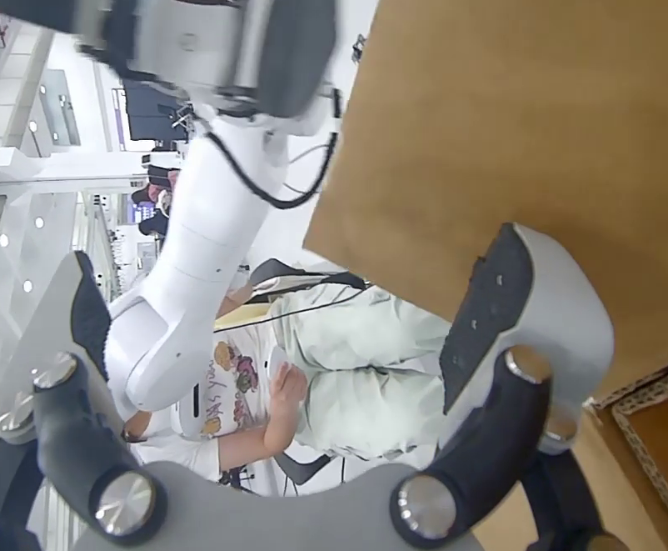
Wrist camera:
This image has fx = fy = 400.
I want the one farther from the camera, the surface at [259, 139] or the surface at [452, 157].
the surface at [259, 139]

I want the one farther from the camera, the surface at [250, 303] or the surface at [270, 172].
the surface at [250, 303]

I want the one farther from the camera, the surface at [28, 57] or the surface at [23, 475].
the surface at [28, 57]

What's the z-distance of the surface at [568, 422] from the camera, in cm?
8.1 cm

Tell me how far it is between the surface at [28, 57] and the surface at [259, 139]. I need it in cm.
717.7 cm

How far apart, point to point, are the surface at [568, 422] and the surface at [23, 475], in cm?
10.5 cm

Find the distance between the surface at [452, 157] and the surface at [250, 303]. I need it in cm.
101.9 cm

